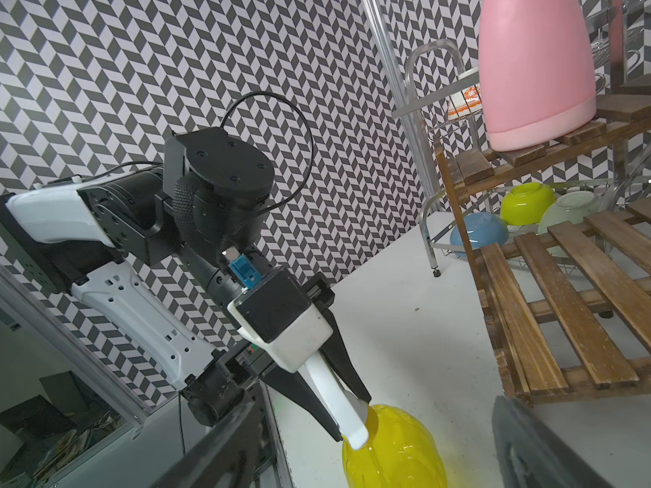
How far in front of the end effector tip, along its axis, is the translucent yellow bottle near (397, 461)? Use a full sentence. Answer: For the fingertips to be even with the translucent yellow bottle near (397, 461), the arm must advance 2.4 in.
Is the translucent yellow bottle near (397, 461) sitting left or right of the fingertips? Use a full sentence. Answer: From the hand's current position, the translucent yellow bottle near (397, 461) is to the right.
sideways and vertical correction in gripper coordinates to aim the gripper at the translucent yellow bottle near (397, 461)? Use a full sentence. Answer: The alignment correction needed for the translucent yellow bottle near (397, 461) in the tool frame is 1.3 in right and 5.6 in down.
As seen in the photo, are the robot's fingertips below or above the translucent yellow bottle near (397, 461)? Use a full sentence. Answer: The robot's fingertips appear above the translucent yellow bottle near (397, 461) in the photo.
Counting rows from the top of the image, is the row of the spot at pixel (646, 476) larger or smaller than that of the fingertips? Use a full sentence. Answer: The row number is larger for the spot at pixel (646, 476).
